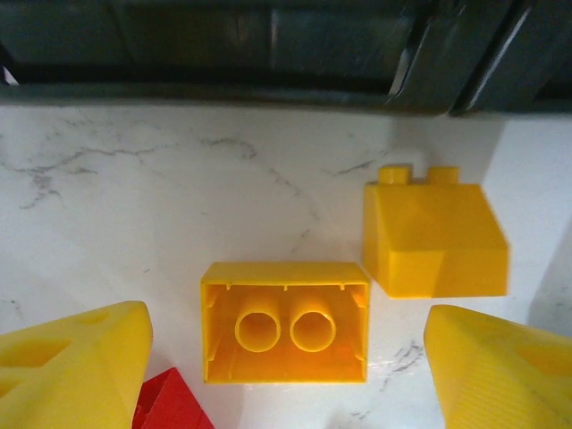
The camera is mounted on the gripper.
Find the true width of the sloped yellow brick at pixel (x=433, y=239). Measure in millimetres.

39 mm.

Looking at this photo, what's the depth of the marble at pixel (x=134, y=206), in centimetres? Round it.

12 cm.

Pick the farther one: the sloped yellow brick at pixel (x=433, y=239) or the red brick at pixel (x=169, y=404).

The red brick.

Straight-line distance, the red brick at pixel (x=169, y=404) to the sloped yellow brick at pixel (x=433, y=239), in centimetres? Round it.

10 cm.

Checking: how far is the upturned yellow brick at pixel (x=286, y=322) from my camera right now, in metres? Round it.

0.11 m.

